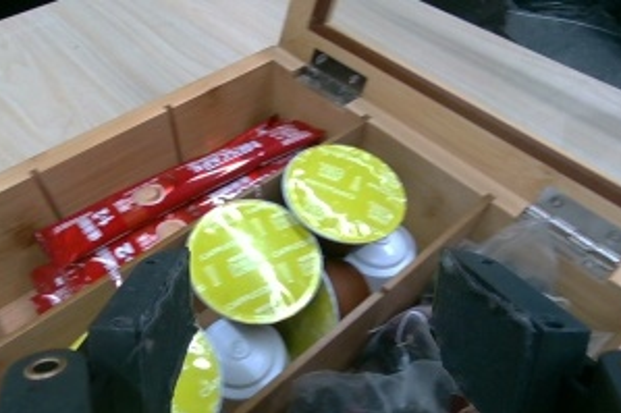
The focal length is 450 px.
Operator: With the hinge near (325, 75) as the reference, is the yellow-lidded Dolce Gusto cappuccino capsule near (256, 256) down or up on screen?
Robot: down
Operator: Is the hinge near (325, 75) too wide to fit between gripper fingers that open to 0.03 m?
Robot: no
